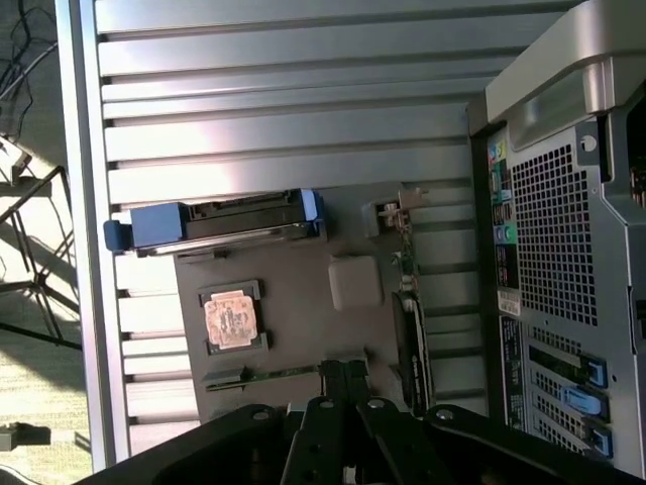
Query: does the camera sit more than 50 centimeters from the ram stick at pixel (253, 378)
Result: no
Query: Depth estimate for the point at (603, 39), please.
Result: 20.3 centimeters
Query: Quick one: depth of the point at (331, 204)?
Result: 36.2 centimeters
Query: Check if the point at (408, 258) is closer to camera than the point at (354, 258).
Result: no
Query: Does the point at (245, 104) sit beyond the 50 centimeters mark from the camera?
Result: no
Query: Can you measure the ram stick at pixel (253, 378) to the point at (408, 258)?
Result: 16.9 centimeters
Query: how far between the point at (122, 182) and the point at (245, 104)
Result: 13.5 centimeters
